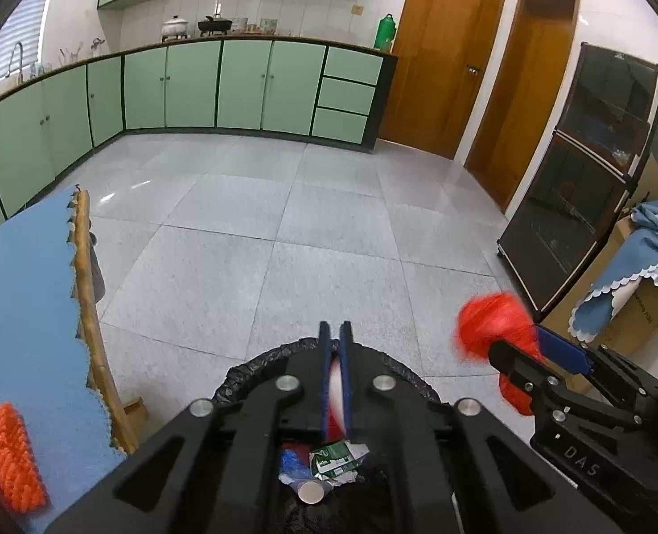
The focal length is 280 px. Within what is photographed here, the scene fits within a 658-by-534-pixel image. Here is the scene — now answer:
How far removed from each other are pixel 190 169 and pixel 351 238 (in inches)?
38.72

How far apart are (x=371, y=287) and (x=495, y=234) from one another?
1001mm

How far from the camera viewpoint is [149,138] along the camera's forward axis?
5.353 ft

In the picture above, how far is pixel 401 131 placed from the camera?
2.234 meters

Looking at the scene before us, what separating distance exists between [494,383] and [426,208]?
3.314 feet

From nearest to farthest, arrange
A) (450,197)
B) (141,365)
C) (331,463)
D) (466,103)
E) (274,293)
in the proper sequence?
(331,463) → (141,365) → (274,293) → (450,197) → (466,103)

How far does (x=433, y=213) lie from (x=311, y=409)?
58.34 inches

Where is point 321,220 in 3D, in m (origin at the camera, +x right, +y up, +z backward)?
(-0.031, 0.196, -1.149)

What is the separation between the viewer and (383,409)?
0.072 m

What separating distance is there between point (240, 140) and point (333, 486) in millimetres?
1953

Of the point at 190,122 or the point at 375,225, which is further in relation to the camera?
the point at 190,122

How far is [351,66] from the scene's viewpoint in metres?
1.434

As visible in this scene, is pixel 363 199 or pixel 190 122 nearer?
pixel 363 199

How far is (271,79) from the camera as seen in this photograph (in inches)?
59.28

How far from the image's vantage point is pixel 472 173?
2.198 meters

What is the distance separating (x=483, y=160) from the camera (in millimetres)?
2183

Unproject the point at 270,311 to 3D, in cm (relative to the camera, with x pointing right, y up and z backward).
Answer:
(-17.0, -12.9, -77.7)

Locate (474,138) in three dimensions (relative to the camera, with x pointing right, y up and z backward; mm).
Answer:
(1360, 1199, -2092)

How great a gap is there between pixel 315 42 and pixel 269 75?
15.08 inches

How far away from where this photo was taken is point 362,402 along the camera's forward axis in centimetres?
7.6

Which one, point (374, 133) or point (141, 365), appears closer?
point (141, 365)

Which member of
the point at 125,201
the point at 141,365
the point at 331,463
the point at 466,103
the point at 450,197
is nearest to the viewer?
the point at 331,463

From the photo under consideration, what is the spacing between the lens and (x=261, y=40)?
1.301m
